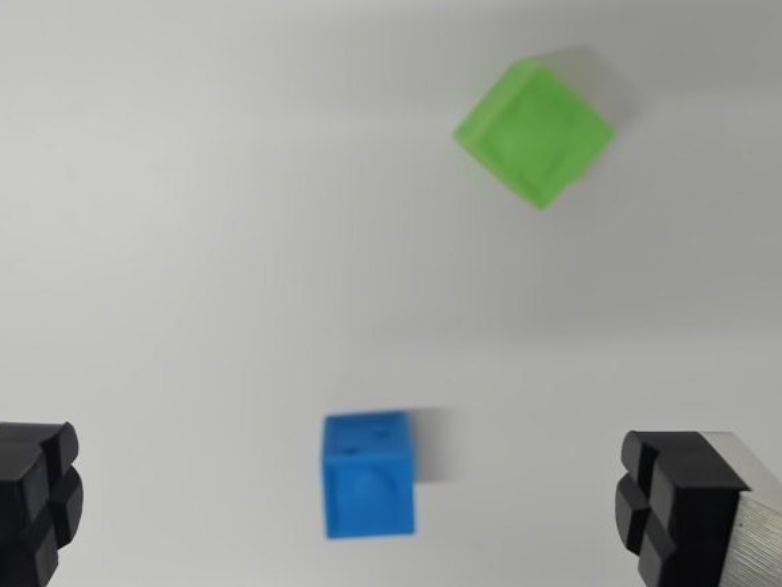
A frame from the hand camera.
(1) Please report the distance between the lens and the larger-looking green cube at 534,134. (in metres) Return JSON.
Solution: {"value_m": 0.351}
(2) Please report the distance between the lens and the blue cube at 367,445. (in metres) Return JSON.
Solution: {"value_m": 0.407}
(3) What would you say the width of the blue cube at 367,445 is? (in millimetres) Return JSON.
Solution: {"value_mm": 52}
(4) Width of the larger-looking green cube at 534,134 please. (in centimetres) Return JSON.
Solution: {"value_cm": 6.8}
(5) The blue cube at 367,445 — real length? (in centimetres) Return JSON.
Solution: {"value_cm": 7.4}
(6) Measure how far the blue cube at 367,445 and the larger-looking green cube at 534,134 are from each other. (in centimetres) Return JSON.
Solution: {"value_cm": 20.2}
